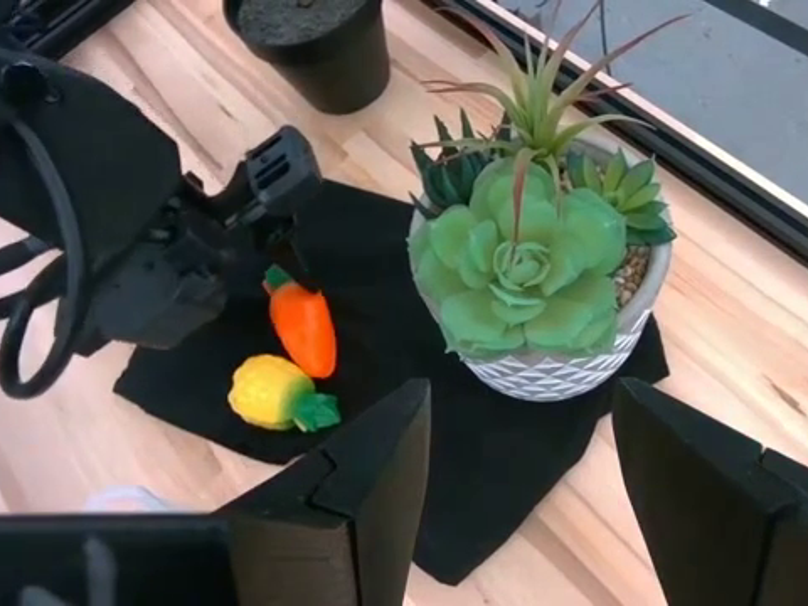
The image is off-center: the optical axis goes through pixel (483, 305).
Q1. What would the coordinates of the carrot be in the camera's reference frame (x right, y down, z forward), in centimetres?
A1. -12.4, 0.9, 38.4

